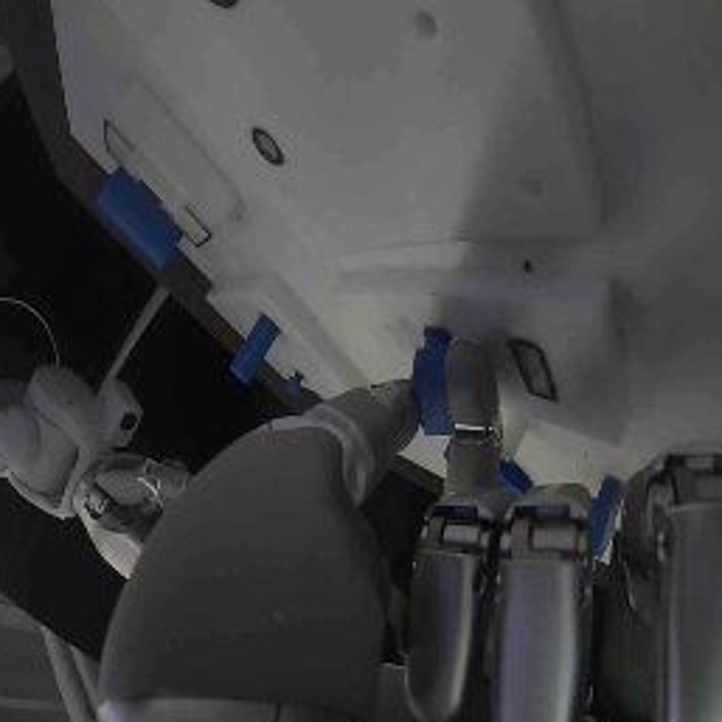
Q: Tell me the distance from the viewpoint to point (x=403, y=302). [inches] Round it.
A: I'd estimate 5 in.
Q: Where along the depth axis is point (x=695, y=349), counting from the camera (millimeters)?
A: Point (x=695, y=349) sits about 71 mm away.
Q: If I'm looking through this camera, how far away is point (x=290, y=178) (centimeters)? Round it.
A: 13 cm, roughly.
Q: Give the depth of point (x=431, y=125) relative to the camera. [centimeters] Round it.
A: Its depth is about 7 cm.
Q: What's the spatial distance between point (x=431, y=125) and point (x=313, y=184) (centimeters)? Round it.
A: 5 cm
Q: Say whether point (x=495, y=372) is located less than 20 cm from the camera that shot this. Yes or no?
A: Yes
